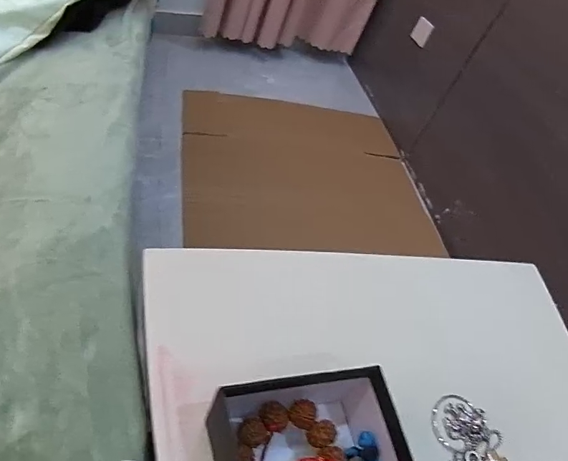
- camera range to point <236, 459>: 20.3 cm
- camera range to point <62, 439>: 23.2 cm
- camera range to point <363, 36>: 171.8 cm
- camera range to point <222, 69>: 153.0 cm
